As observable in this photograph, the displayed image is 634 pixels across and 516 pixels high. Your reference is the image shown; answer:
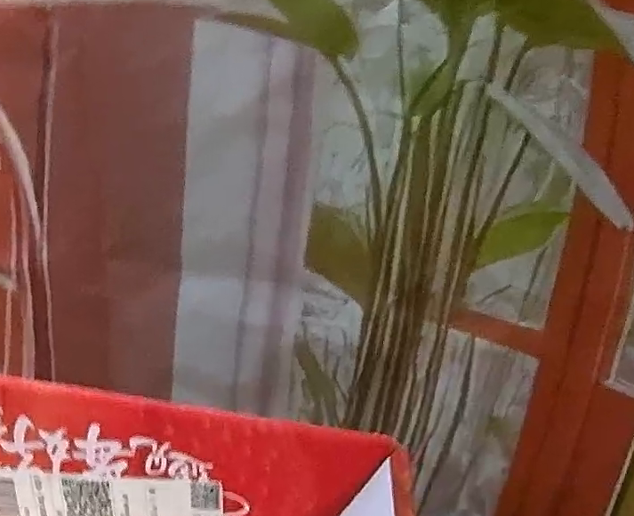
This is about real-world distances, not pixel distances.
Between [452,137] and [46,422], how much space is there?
1.064ft

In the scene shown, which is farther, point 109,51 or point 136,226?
point 136,226

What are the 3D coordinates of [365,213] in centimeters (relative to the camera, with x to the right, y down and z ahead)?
(3.5, -3.3, 47.7)

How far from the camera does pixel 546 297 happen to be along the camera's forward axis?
0.48 metres

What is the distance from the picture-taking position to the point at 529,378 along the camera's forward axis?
489mm

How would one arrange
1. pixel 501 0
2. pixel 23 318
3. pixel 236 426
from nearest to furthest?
pixel 236 426 < pixel 501 0 < pixel 23 318

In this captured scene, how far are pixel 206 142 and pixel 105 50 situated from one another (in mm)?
102

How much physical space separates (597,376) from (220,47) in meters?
0.37

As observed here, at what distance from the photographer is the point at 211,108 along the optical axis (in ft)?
1.52

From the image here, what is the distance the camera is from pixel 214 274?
1.629ft

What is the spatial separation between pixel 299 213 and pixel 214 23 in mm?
149

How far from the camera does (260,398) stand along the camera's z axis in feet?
1.70

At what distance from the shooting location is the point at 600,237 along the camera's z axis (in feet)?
1.52

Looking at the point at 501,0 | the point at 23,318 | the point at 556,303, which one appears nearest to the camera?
the point at 501,0

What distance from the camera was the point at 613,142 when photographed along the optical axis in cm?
44.8

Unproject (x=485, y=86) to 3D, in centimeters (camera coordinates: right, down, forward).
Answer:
(12.0, -12.2, 44.6)

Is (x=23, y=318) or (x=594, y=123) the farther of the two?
(x=23, y=318)

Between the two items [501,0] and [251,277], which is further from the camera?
[251,277]

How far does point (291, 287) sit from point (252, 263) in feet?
0.11

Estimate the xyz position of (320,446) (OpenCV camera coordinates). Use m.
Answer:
(0.002, 0.077, 0.269)

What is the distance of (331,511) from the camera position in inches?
10.77

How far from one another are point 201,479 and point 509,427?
0.999ft

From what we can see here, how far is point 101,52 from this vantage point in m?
0.46
